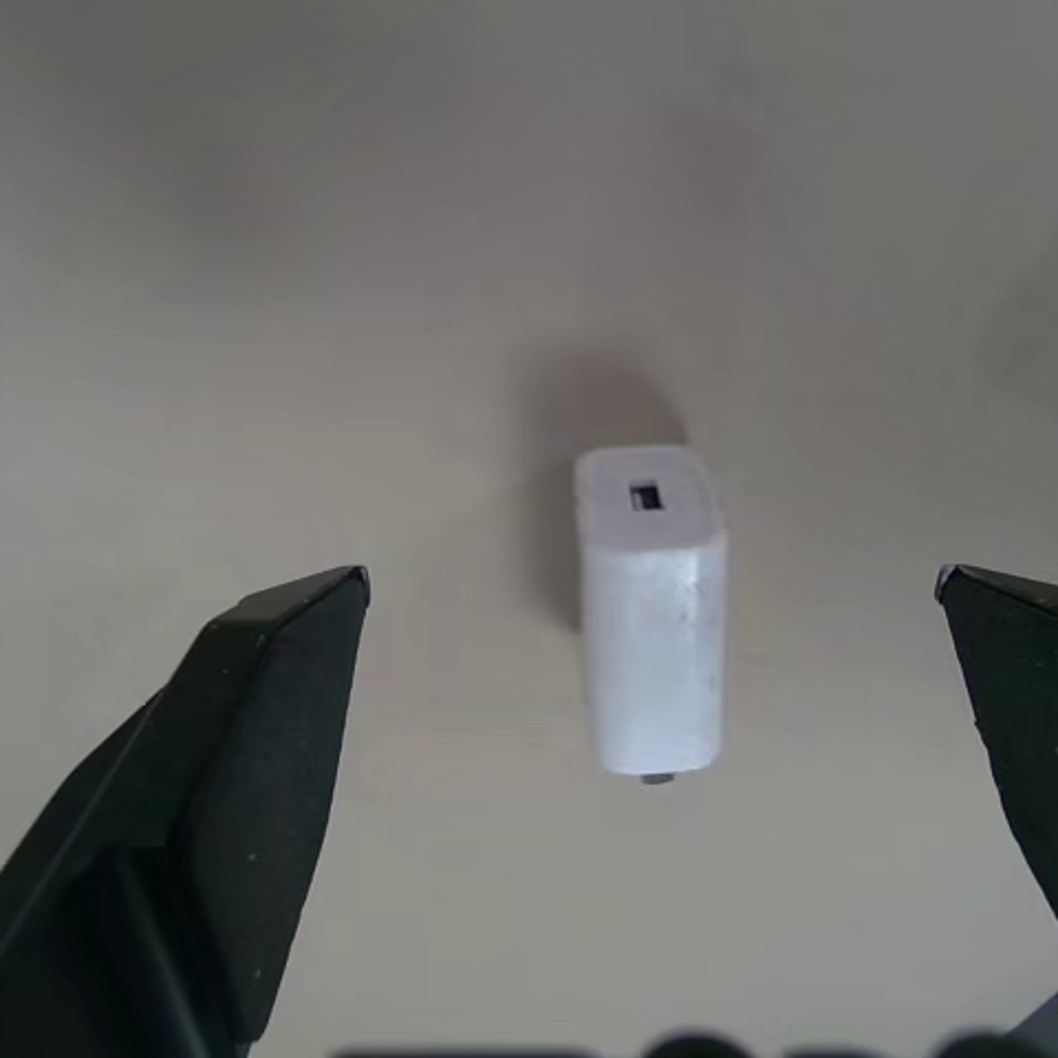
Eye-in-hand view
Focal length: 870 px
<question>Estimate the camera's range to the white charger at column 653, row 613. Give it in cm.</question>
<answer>Its depth is about 12.9 centimeters.</answer>
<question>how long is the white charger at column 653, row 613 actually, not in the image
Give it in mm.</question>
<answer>It's 55 millimeters long.</answer>
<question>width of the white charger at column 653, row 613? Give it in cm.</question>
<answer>About 2.2 centimeters across.</answer>
